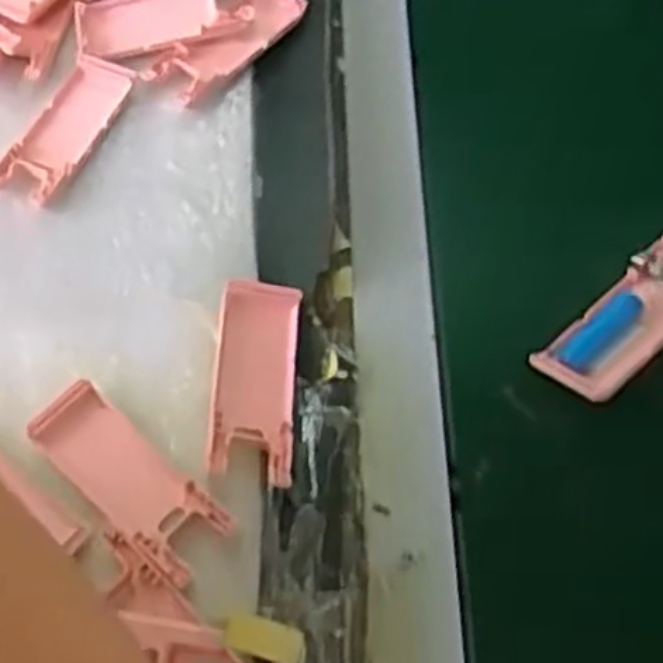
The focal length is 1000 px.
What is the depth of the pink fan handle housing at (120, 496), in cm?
45.3
